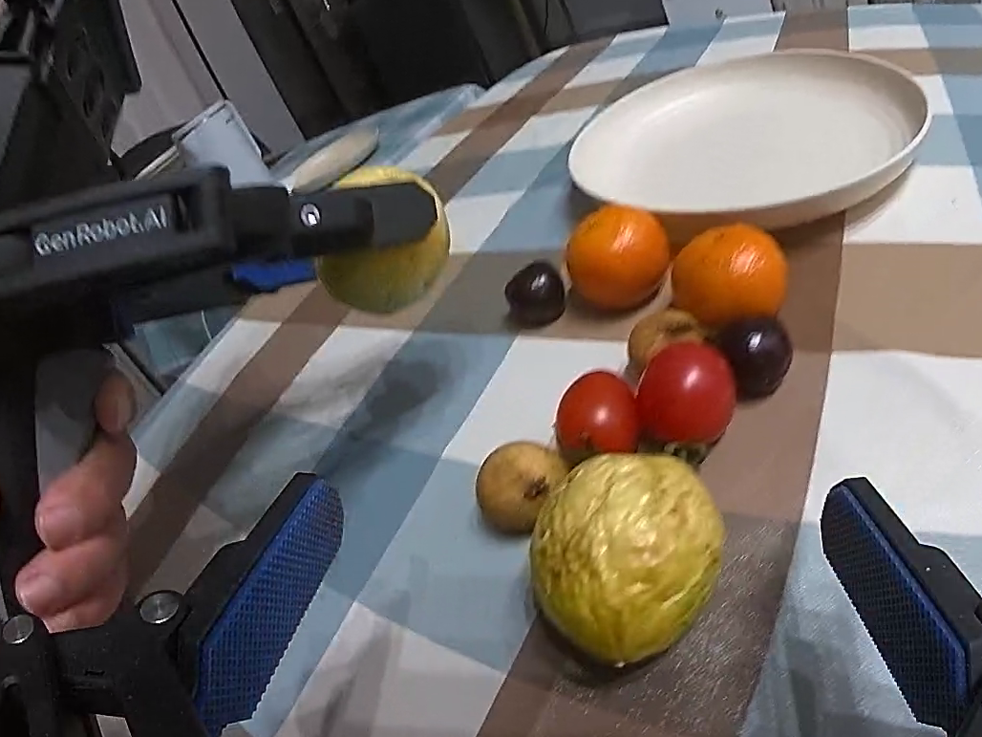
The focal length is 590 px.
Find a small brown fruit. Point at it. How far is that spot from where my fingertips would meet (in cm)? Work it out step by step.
Where the fingertips would meet: at (584, 483), depth ≈ 12.9 cm
Small brown fruit: at (518, 486), depth ≈ 16.2 cm
Ahead = object depth − fingertip depth = 16.2 − 12.9 = 3.3 cm
Right of the fingertips ≈ -1.9 cm
Down from the fingertips ≈ 1.0 cm
Straight-line distance = √(ahead² + right² + down²) = √(3.3² + (-1.9)² + 1.0²) = 3.9 cm
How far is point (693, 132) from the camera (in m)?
0.339
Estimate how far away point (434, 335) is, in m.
0.277
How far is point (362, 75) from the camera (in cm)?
236.0
